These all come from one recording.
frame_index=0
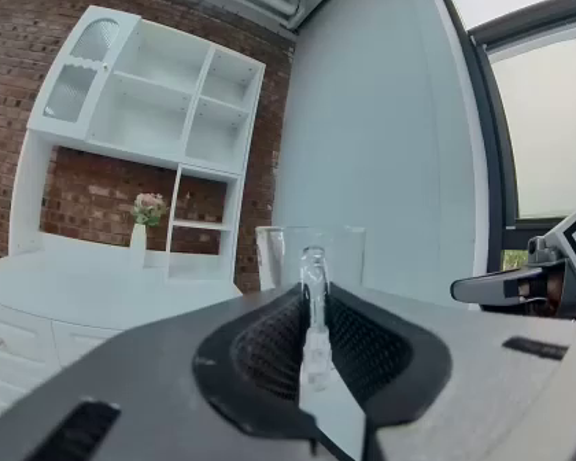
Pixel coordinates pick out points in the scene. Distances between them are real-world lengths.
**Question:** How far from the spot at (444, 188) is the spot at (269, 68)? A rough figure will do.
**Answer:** 5 ft

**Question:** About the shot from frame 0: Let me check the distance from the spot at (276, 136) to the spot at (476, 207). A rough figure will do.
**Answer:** 4 ft

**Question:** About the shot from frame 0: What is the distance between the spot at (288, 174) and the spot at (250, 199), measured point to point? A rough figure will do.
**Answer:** 1 ft

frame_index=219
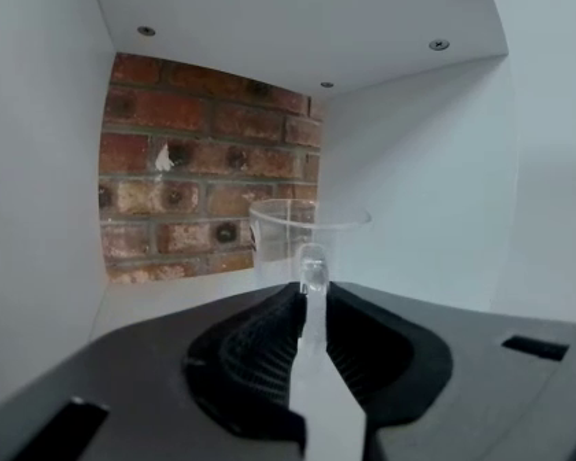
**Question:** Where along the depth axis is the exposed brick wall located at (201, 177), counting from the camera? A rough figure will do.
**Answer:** 1 ft

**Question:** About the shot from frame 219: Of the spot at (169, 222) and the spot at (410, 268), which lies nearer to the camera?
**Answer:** the spot at (410, 268)

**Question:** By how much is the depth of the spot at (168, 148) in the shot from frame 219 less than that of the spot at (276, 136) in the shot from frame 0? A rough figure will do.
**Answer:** 4 ft

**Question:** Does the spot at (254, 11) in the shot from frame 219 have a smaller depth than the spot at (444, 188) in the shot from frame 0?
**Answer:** yes

